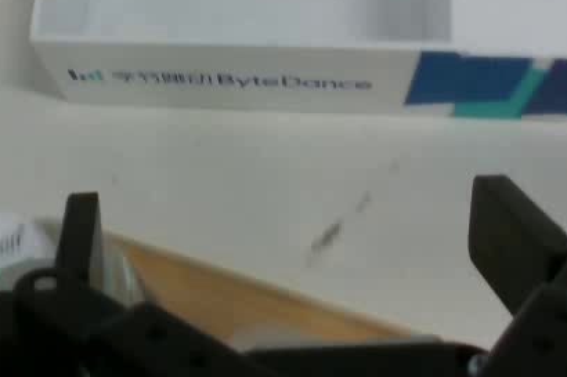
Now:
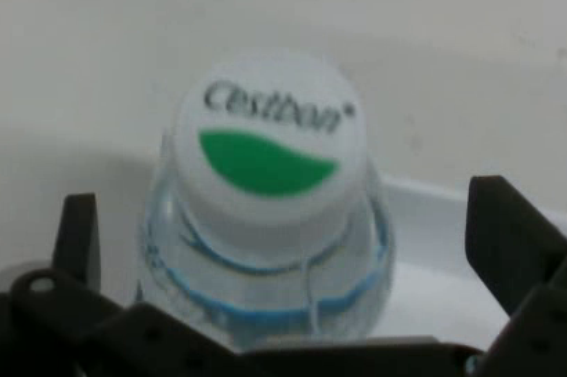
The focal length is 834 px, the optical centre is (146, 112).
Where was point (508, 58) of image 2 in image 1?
out of view
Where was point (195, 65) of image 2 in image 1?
out of view
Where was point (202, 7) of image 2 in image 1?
out of view
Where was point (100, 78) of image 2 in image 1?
out of view
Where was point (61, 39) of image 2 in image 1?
out of view
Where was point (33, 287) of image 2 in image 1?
on the gripper
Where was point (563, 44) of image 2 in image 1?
out of view
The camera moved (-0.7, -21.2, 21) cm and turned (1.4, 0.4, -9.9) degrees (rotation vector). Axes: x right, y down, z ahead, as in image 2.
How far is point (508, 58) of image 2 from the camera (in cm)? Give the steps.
Same point in image 1: out of view, so can't triangulate
Estimated depth ≈ 33.9 cm
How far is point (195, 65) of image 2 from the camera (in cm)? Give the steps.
Same point in image 1: out of view, so can't triangulate
Estimated depth ≈ 34.8 cm
